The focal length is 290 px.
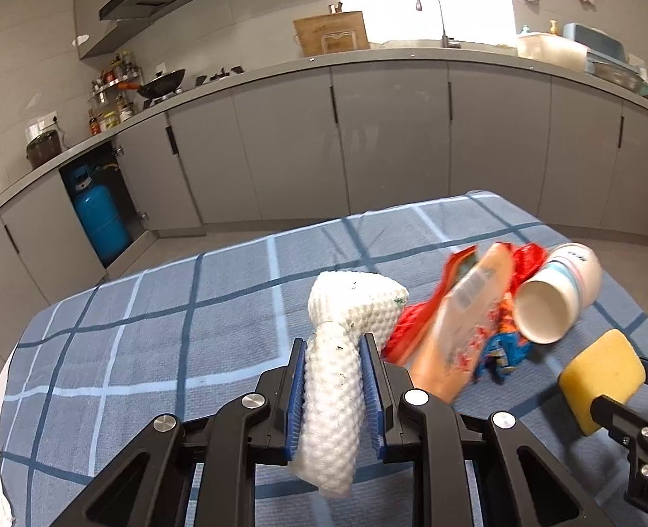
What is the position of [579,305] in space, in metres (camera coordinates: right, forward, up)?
(0.189, 0.154, -0.029)

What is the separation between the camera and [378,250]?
0.336 m

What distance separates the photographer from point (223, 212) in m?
1.422

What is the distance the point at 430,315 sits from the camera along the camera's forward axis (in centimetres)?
19.4

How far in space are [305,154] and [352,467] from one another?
1185 millimetres

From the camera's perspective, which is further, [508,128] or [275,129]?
[275,129]

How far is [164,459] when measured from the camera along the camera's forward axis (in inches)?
1.90

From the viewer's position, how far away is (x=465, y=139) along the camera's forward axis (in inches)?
37.09

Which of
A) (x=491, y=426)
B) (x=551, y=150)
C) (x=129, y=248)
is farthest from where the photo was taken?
(x=129, y=248)

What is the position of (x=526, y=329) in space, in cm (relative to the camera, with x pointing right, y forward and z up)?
(15.8, 18.5, -5.0)

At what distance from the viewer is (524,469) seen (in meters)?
0.046

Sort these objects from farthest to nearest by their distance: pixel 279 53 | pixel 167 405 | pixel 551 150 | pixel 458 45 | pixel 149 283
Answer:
pixel 279 53 > pixel 458 45 > pixel 551 150 > pixel 149 283 > pixel 167 405

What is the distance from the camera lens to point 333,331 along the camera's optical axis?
0.111 metres

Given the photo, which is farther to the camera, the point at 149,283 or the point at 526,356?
the point at 149,283

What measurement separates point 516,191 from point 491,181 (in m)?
0.124

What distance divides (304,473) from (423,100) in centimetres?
111.3

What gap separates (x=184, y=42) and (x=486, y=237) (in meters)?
2.072

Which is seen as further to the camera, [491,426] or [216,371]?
[216,371]

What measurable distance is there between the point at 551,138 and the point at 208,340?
1275 mm

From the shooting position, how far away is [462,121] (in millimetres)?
907

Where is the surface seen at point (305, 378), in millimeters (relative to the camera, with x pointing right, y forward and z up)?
(-7, 99, -41)

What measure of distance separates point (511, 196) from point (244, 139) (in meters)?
1.153

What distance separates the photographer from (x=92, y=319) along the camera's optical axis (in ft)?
1.044
